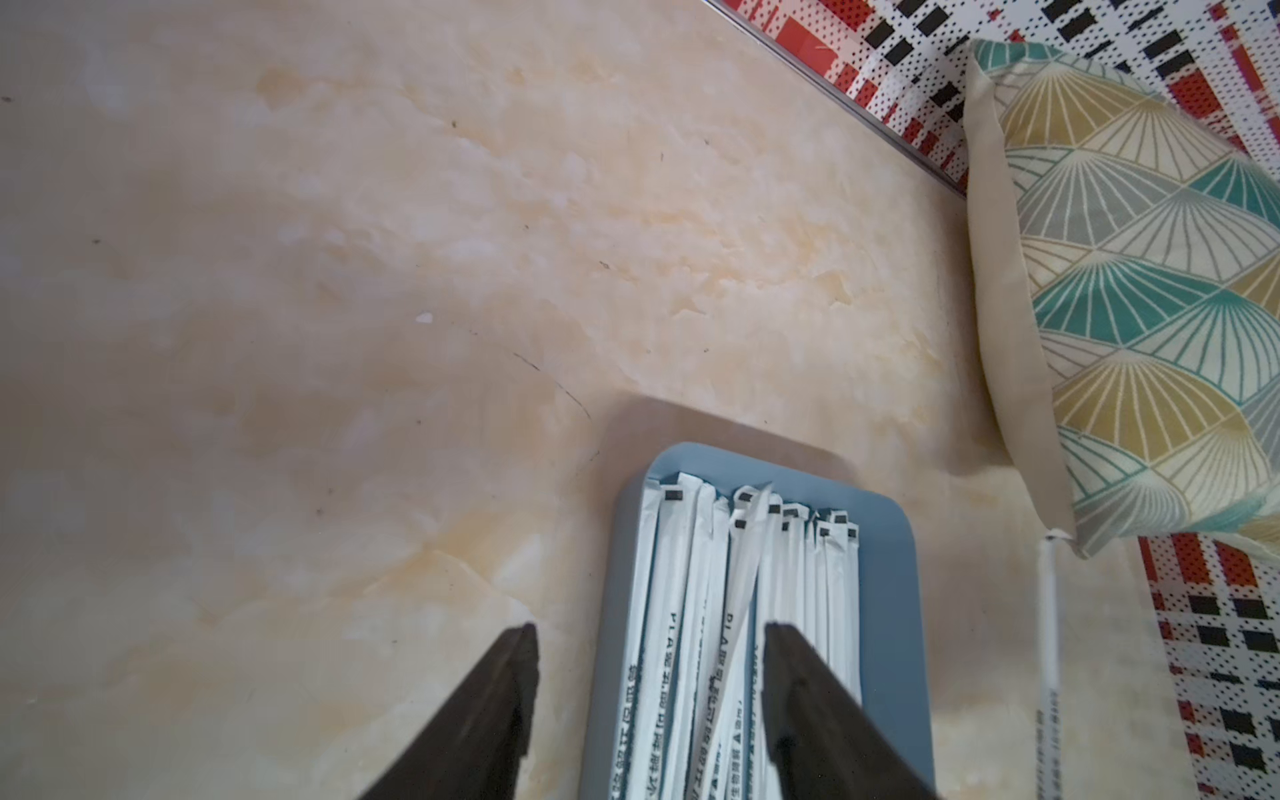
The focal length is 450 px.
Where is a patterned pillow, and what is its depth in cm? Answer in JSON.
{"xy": [1127, 218], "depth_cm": 33.0}
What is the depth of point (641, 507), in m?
0.210
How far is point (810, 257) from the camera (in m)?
0.346
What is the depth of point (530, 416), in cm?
21.1
